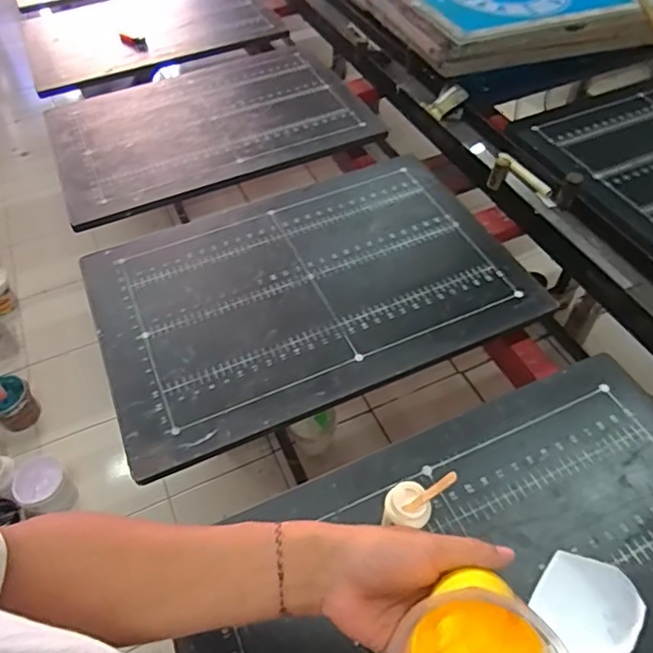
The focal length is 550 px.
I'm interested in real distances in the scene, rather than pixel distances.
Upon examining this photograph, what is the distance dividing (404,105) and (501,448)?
2.367ft

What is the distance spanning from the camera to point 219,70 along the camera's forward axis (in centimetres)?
114.4

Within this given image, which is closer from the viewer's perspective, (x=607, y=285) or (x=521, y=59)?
(x=607, y=285)

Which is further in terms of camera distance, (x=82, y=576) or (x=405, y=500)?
(x=405, y=500)

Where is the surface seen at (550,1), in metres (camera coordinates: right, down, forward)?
(0.423, -0.620, 1.051)

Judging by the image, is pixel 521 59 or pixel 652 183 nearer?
pixel 652 183

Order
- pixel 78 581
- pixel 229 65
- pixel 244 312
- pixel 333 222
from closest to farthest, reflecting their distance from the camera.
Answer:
pixel 78 581 < pixel 244 312 < pixel 333 222 < pixel 229 65

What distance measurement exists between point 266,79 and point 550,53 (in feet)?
1.83

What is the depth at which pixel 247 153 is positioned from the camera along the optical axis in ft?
3.26

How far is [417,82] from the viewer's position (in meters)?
1.11

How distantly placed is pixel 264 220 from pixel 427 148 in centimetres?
41.4

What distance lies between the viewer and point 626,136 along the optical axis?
984mm

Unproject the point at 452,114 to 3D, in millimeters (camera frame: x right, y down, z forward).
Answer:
(227, -389, 1005)

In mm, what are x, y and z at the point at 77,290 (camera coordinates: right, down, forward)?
(-854, -128, 1843)

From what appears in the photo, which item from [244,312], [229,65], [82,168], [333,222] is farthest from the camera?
[229,65]

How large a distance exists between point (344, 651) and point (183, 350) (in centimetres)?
40.1

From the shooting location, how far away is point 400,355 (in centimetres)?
72.6

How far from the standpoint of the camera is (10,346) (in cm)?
168.6

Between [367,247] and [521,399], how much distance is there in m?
0.31

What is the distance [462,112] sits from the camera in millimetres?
993

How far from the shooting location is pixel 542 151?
0.96 meters

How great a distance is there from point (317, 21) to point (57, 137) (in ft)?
2.17

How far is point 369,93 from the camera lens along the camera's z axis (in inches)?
45.05
